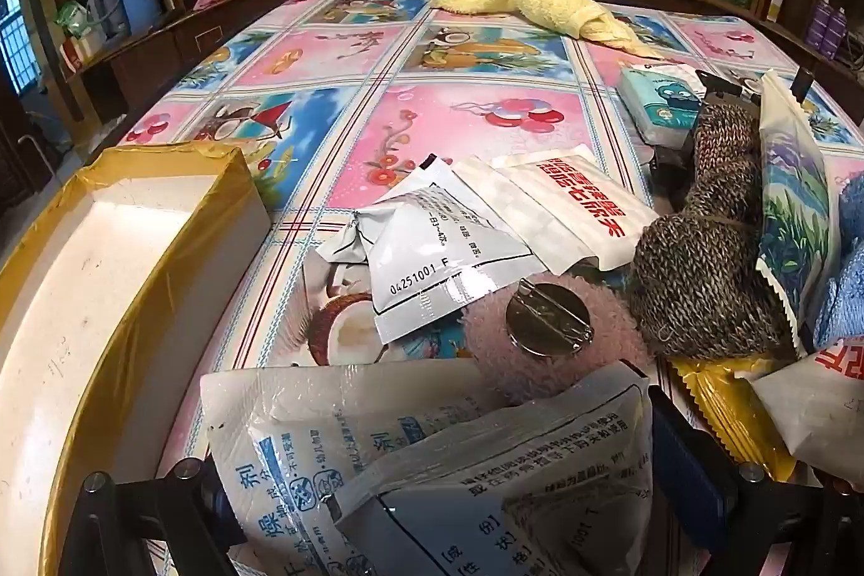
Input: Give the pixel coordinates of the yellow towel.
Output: (537,4)
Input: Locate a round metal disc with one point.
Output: (542,330)
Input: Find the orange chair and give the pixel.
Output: orange chair not found
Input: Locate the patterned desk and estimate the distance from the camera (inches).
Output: (412,126), 7.8 inches
